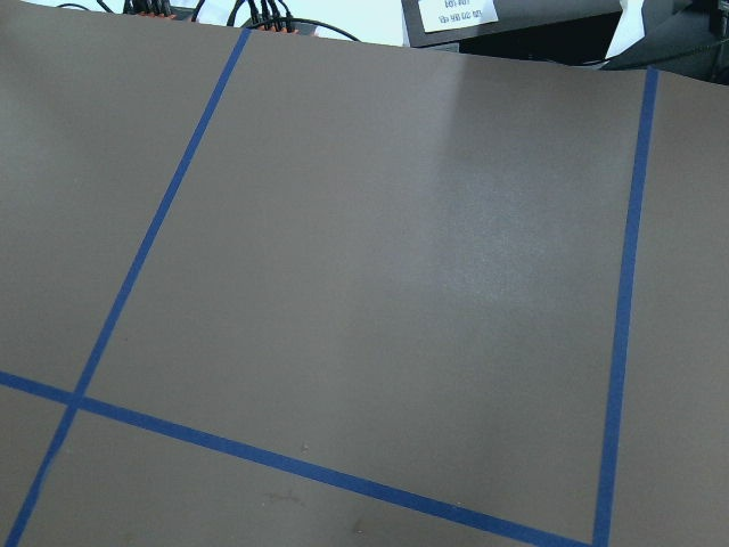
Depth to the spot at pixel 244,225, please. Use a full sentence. The distance between the lens and the spot at pixel 244,225 is 46.2 cm.
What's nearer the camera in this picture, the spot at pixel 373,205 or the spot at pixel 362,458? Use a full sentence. Out of the spot at pixel 373,205 and the spot at pixel 362,458, closest to the camera is the spot at pixel 362,458.
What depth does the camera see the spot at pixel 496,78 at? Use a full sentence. In camera coordinates, the spot at pixel 496,78 has a depth of 49.0 cm.
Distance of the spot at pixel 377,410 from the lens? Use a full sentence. The estimated depth of the spot at pixel 377,410 from the camera is 38.8 cm.
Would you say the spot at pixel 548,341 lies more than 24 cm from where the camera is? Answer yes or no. yes
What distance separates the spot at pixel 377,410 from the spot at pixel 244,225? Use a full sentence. Measured point to point, the spot at pixel 377,410 and the spot at pixel 244,225 are 19.9 cm apart.
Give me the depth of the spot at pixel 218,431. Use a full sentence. The range from the camera to the spot at pixel 218,431 is 39.6 cm.
